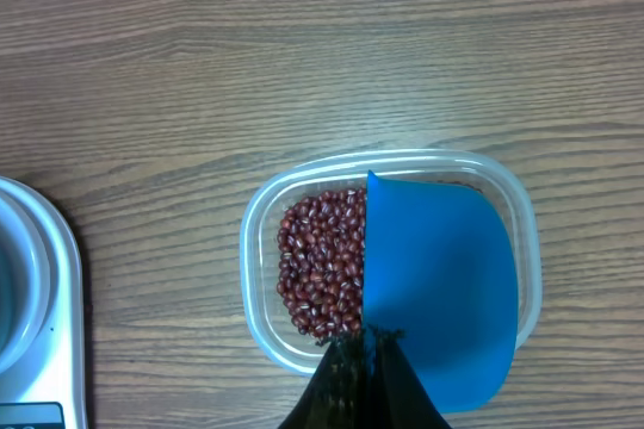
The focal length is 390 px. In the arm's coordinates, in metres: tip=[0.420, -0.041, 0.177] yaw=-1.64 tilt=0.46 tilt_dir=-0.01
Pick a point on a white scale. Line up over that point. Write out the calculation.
White scale: pixel (39, 381)
Where the gripper would land: (384, 268)
Offset right in the image: about -0.237 m
Offset up in the image: about -0.079 m
Image right, in the arm's axes = (cos(yaw), sin(yaw)) = (cos(-1.64), sin(-1.64)) = (-0.069, -0.998)
Image up, in the arm's axes = (-sin(yaw), cos(yaw)) = (0.998, -0.069)
Move = offset right * image right + offset up * image up = -0.237 * (-0.069, -0.998) + (-0.079) * (0.998, -0.069) = (-0.062, 0.242) m
Target = tip + move = (0.420, -0.041) + (-0.062, 0.242) = (0.358, 0.201) m
Distance to move = sqrt((-0.062)^2 + 0.242^2) = 0.250 m
Lined up to begin with (within 0.02 m)? 0.250 >= 0.02, so no
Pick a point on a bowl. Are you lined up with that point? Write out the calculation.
Bowl: pixel (469, 168)
Where the gripper would land: (384, 268)
Offset right in the image: about 0.048 m
Offset up in the image: about 0.062 m
Image right, in the arm's axes = (cos(yaw), sin(yaw)) = (cos(-1.64), sin(-1.64)) = (-0.069, -0.998)
Image up, in the arm's axes = (-sin(yaw), cos(yaw)) = (0.998, -0.069)
Move = offset right * image right + offset up * image up = 0.048 * (-0.069, -0.998) + 0.062 * (0.998, -0.069) = (0.059, -0.052) m
Target = tip + move = (0.420, -0.041) + (0.059, -0.052) = (0.479, -0.093) m
Distance to move = sqrt(0.059^2 + (-0.052)^2) = 0.079 m
Lined up (within 0.02 m)? 0.079 >= 0.02, so no
